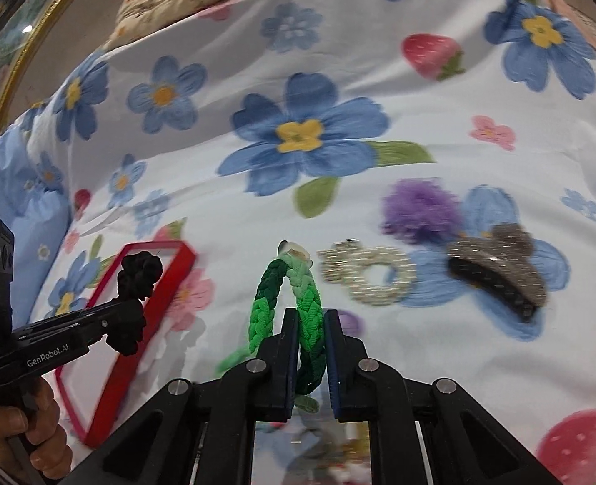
The point at column 374, row 163 closer than the point at column 261, row 102?
Yes

The point at column 316, row 352 closer than the point at column 296, row 86?
Yes

The point at column 188, row 74 closer than the point at column 429, row 200?
No

please estimate depth for the point at column 451, row 50
Looks like 0.287 m.

How far would I have to move to get from the point at column 451, row 50 to the point at column 296, row 86 in a straight line?
roughly 0.289 m

